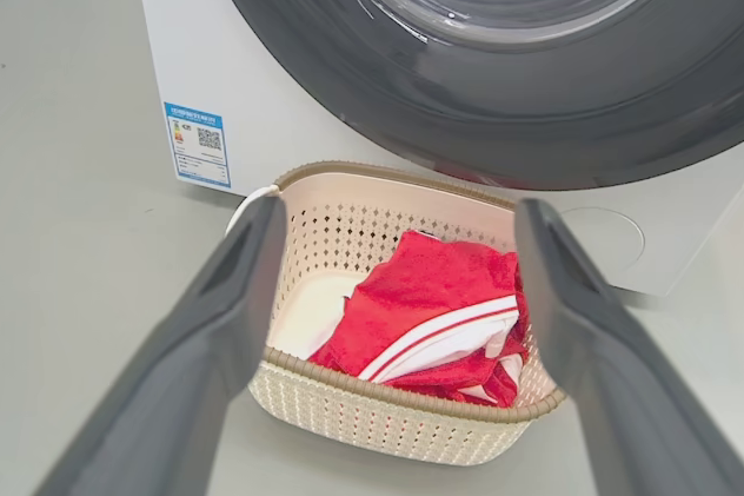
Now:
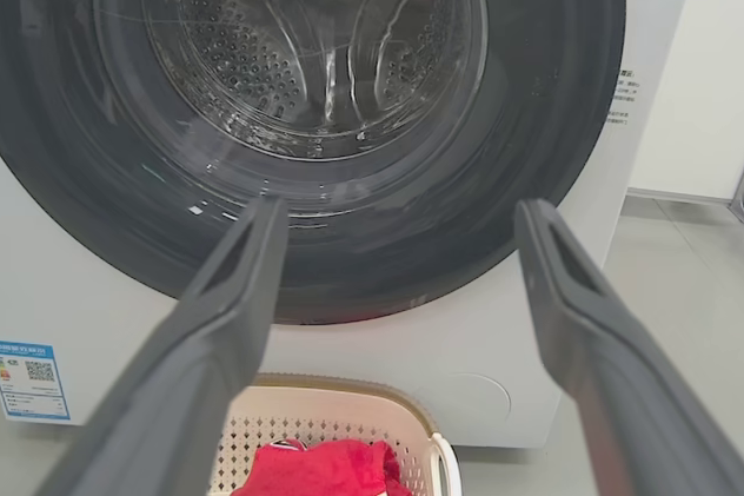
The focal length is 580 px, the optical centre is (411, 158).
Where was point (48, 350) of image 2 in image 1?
[218, 120]
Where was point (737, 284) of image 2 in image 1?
out of view
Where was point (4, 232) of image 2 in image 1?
[185, 1]
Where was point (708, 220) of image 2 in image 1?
out of view
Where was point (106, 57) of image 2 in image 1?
out of view
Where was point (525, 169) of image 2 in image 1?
out of view
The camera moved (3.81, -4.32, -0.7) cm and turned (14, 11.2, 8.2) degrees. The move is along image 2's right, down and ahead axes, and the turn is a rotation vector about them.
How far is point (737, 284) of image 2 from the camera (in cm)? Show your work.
Same point in image 1: out of view, so can't triangulate
Depth ≈ 101.1 cm
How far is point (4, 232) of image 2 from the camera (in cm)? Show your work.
Same point in image 1: (185, 1)
Lens distortion: too large to triangulate
Depth ≈ 47.1 cm
